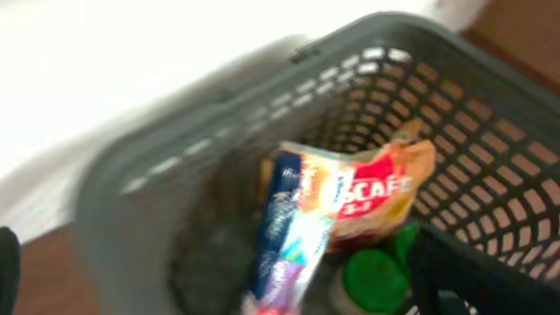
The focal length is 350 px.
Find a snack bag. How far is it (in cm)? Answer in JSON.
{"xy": [312, 175], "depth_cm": 36.4}
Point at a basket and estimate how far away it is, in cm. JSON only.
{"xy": [166, 203], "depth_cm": 37.5}
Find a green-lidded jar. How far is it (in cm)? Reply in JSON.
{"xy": [372, 286], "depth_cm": 38.8}
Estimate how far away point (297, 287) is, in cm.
37.1
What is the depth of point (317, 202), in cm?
36.3
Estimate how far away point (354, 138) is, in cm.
54.9
